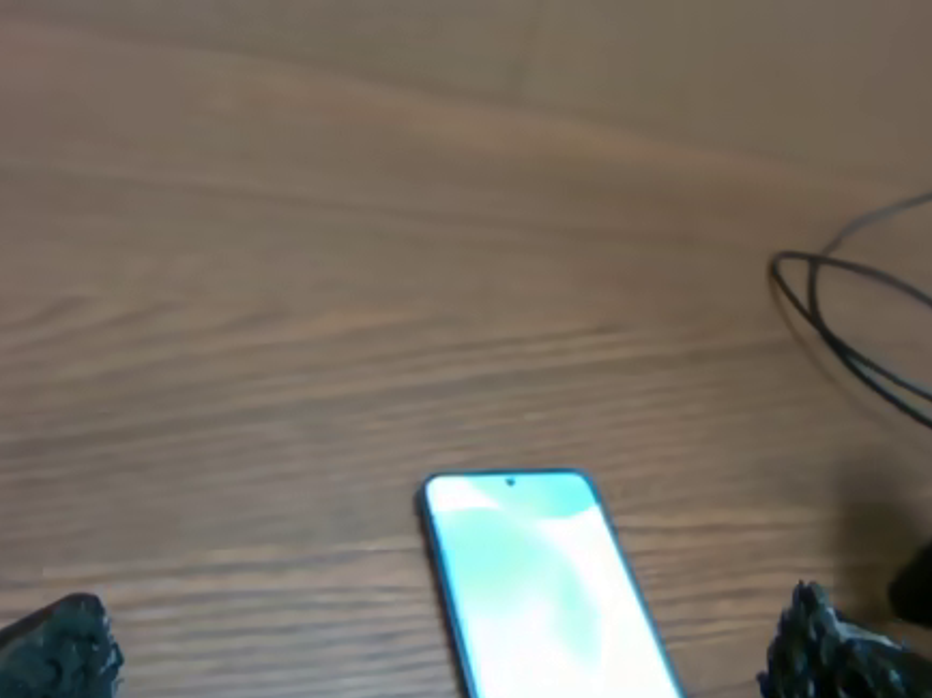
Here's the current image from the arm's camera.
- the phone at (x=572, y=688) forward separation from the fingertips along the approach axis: 4 inches
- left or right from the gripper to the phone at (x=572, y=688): right
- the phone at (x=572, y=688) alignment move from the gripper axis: right: 2 inches, then down: 5 inches
